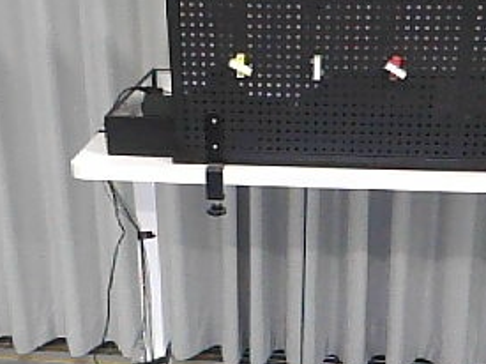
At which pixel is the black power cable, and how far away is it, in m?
(124, 223), 2.280 m
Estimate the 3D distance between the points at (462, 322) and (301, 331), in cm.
42.8
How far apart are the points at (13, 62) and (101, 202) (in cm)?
42.2
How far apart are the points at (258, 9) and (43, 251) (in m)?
1.264
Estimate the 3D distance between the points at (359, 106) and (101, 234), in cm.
114.9
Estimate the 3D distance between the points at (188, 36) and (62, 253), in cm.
113.5
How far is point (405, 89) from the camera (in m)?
1.418
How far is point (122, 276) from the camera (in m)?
2.350
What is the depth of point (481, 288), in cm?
230.9
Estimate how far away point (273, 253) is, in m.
2.343
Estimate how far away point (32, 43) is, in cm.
220.9
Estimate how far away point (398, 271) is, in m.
2.276
